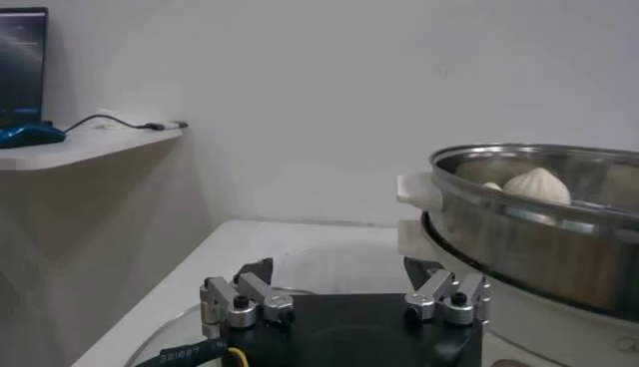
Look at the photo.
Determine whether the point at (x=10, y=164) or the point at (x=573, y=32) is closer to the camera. point at (x=10, y=164)
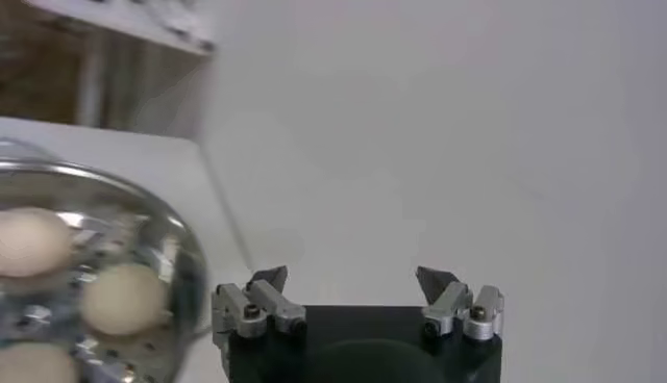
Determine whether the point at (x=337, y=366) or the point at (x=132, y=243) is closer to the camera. point at (x=337, y=366)
